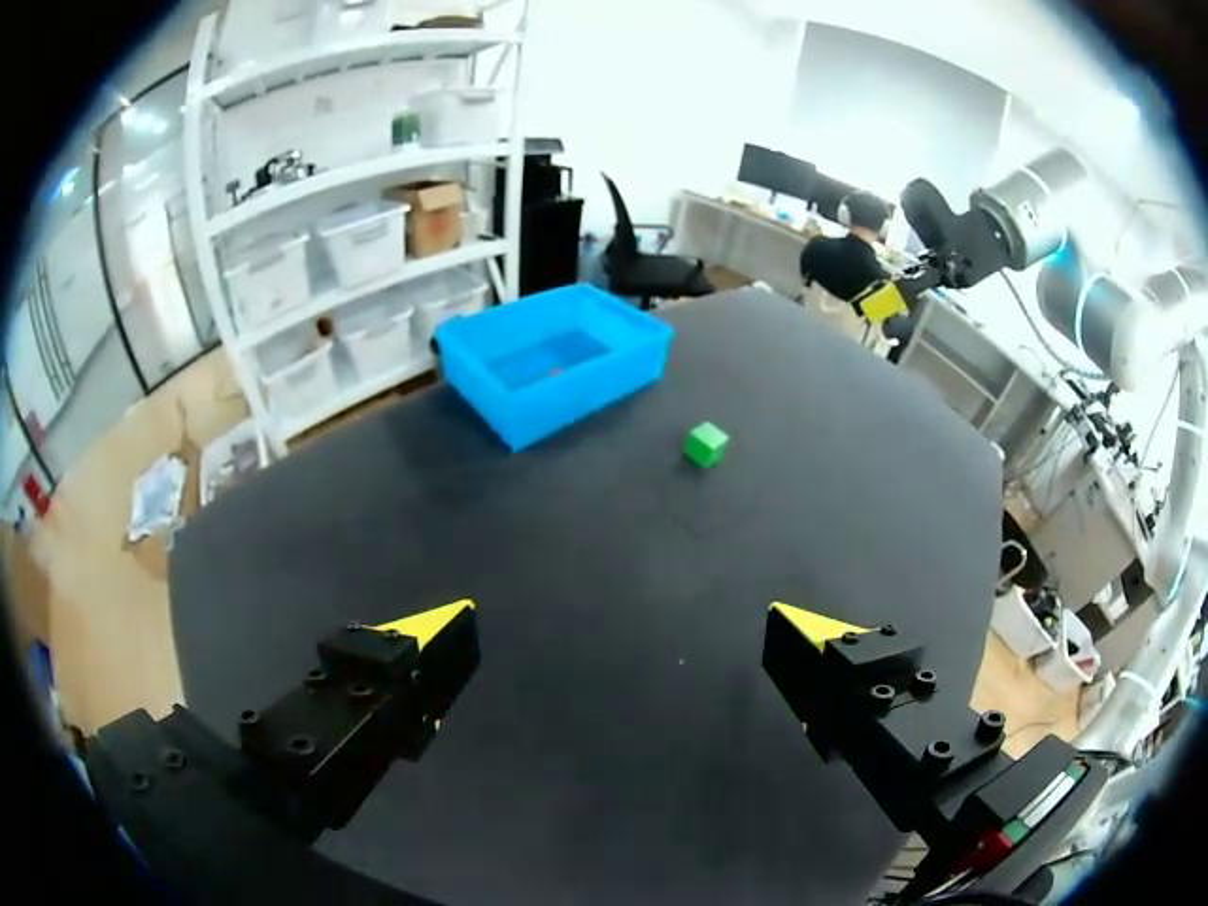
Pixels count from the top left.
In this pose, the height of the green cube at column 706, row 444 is 2.7 cm.
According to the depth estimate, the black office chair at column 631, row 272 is 151.9 cm from the camera.
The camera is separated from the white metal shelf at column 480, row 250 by 127.5 cm.
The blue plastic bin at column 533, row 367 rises 7.0 cm from the table.
